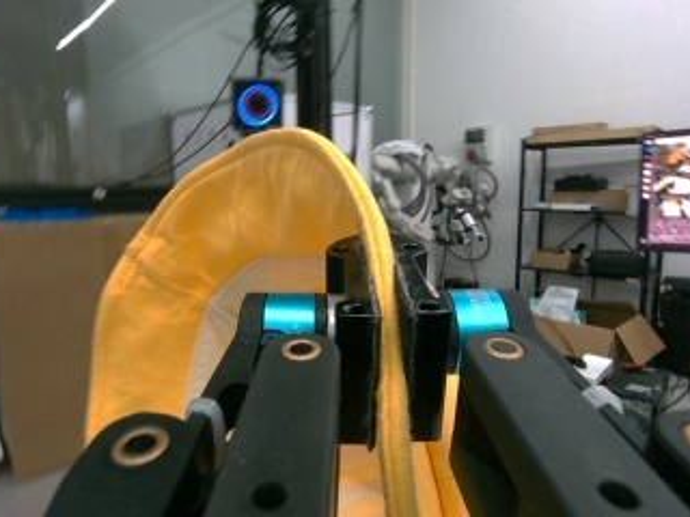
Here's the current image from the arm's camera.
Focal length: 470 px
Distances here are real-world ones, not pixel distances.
Measured point to point, point (106,201) and point (9,390) are 97 centimeters apart.
Comparing how far point (93,212) and point (9,390) are from the camera, the nearer is point (9,390).
From where the picture was taken, point (484,134) is about 341 centimeters away.
The depth at point (397,210) is 281 centimeters.
The real-world distance between point (93,212) and point (484,134) is approximately 267 centimeters.
Along the camera's viewing axis, point (106,201) is 99 centimeters out.
